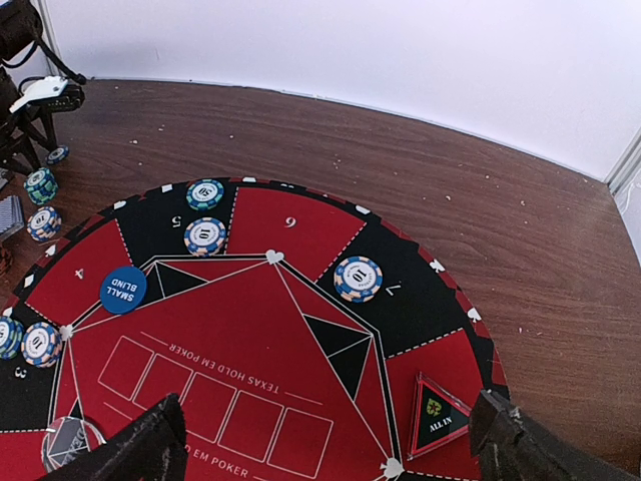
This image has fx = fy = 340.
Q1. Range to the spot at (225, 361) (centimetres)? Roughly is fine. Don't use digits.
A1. Twenty-four centimetres

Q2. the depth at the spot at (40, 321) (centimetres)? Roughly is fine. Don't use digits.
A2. Twenty-three centimetres

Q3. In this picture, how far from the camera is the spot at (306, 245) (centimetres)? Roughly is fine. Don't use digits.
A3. Thirty-two centimetres

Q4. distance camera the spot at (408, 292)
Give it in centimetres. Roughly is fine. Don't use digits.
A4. Twenty-nine centimetres

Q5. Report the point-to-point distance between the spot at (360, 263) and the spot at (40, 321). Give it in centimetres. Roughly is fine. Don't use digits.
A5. Thirty-one centimetres

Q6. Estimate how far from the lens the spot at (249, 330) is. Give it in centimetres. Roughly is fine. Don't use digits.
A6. Twenty-six centimetres

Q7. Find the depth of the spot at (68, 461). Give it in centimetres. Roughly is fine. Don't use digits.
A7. Sixteen centimetres

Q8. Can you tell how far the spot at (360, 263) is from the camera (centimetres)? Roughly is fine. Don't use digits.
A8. Thirty centimetres

